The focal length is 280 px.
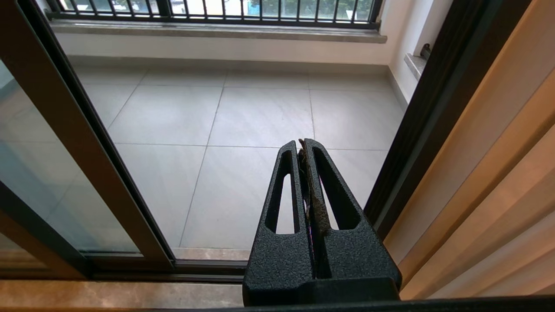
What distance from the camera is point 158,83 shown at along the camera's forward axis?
1.93 meters

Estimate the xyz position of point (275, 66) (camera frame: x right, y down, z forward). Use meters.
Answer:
(-0.017, -0.684, 2.086)

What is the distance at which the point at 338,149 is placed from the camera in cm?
154.8

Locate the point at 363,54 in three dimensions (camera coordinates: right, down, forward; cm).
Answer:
(62.6, -75.9, 202.4)

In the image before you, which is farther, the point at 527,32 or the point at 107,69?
the point at 107,69

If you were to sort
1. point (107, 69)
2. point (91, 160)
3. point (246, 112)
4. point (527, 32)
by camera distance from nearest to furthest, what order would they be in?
point (527, 32) < point (91, 160) < point (246, 112) < point (107, 69)

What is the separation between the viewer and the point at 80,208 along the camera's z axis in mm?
794

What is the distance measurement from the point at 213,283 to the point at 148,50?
174.3 cm

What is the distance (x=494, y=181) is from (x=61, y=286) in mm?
1307

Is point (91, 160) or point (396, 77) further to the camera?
point (396, 77)

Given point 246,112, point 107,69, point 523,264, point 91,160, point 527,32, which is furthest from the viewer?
point 107,69

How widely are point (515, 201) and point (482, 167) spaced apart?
0.202 ft

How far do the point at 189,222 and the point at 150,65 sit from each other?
1.44m

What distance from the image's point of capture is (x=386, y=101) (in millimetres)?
1877

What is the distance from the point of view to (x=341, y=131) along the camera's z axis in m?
1.65

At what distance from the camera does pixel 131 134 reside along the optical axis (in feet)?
5.17

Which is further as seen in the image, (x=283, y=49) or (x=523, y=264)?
(x=283, y=49)

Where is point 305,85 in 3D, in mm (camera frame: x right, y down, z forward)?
(190, -518, 1976)

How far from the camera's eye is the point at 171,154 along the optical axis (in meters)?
1.48

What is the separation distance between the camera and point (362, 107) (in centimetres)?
182.2

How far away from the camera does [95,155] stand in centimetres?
62.7

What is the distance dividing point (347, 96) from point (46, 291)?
72.01 inches

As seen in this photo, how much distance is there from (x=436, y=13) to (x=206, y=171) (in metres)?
1.54
